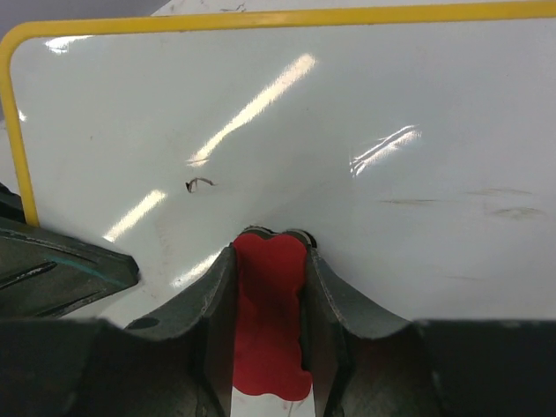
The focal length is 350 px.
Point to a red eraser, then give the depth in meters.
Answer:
[270,305], 0.137 meters

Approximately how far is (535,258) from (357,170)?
0.073 meters

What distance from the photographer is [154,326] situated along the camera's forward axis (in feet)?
0.231

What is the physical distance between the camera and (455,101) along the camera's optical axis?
123 mm

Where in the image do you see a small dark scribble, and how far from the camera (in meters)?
(196, 179), 0.155 meters

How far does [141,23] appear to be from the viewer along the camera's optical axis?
140 millimetres

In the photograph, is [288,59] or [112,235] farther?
[112,235]

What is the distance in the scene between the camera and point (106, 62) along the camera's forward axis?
0.491 feet

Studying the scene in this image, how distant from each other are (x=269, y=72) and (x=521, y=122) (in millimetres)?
92

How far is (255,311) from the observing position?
13.9cm

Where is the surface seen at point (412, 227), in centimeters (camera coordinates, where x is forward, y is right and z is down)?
(13.6, 5.3, 0.8)

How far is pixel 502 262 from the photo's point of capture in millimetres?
131

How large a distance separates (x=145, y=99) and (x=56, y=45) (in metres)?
0.048

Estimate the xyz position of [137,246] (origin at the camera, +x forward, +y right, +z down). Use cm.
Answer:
(17.0, -7.0, 1.9)

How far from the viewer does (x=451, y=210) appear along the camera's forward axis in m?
0.130

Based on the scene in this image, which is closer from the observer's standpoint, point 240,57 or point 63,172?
point 240,57

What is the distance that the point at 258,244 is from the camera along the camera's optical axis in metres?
0.137

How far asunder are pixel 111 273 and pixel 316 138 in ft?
0.373
